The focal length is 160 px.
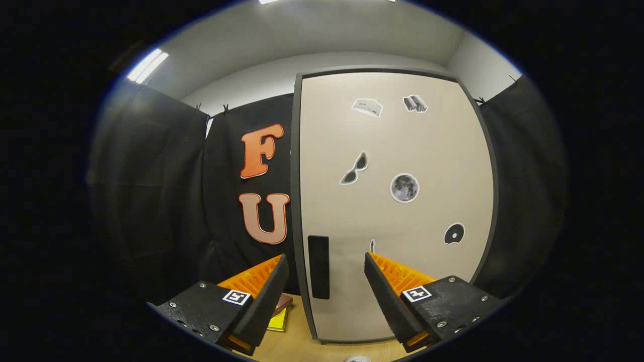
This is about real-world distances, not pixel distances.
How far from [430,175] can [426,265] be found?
0.586 feet

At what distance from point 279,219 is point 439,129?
79.2 cm

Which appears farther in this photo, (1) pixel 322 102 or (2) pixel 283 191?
(2) pixel 283 191

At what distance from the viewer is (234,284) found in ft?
0.25

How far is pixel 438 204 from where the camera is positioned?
22.2cm

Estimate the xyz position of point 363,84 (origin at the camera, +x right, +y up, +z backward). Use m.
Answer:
(0.071, 0.228, -0.252)

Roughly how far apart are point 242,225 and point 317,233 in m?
0.79

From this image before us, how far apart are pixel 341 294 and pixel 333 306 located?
48mm

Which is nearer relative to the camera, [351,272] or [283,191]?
[351,272]

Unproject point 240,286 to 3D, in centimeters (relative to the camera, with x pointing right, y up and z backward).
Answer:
(-5.5, -7.3, -7.6)

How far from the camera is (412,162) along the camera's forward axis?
233 millimetres

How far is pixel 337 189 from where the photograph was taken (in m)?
0.26

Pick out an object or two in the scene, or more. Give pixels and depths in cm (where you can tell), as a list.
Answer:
- closed shoe cabinet door [393,200]: 23.9 cm
- worktop [292,337]

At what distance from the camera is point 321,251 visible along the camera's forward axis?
26.1 cm

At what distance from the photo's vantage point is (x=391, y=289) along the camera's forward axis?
0.256ft

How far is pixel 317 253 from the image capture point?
26.3 cm

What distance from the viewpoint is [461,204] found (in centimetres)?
21.1
